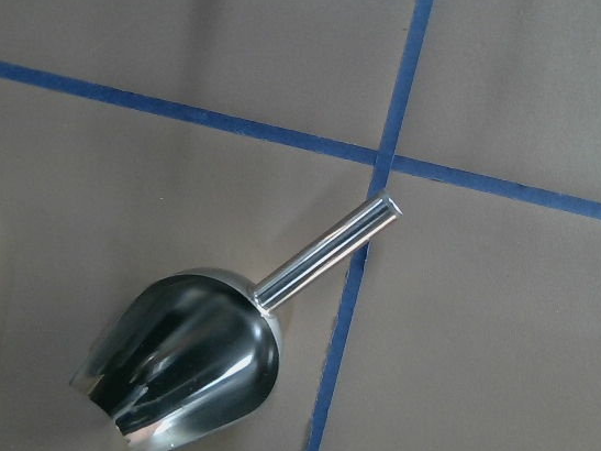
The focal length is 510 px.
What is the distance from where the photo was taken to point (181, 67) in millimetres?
321

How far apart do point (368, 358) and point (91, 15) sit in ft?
0.92

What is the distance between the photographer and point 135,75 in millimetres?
323

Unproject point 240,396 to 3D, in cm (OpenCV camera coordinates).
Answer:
(-3.6, 10.3, 30.6)

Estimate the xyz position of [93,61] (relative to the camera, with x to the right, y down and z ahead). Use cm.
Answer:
(-12.9, -10.3, 32.4)

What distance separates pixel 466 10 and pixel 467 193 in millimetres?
111

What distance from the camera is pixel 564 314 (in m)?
0.32

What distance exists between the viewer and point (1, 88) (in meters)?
0.33

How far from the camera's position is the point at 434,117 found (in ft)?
1.03

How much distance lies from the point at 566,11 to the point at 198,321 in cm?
28.9

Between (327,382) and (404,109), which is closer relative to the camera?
(404,109)

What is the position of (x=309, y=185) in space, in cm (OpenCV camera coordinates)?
(0.6, -2.6, 32.3)

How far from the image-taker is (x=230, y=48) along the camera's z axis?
31.8 cm

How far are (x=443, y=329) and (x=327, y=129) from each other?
0.15 m

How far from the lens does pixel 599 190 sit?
0.31 m

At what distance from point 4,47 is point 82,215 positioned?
0.12 meters

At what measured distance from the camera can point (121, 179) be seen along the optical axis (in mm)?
330

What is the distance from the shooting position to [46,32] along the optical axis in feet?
1.06

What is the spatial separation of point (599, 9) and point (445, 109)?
108 mm

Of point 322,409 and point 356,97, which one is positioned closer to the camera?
point 356,97

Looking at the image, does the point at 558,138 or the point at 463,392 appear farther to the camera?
the point at 463,392
